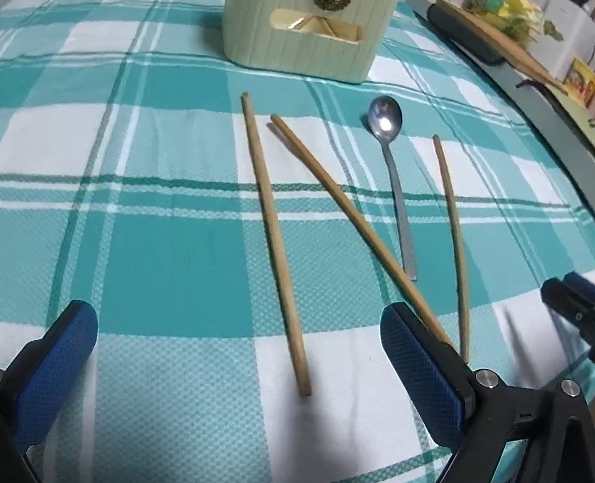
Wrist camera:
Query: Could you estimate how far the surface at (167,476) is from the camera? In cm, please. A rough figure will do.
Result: about 11 cm
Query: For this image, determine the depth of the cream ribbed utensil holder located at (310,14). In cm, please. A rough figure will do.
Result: about 26 cm
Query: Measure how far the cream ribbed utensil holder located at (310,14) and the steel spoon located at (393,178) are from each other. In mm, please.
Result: about 166 mm
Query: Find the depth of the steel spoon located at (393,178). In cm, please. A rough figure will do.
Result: about 26 cm
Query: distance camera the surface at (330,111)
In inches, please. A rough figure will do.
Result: about 11 in
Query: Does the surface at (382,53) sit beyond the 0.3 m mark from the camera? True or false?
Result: true
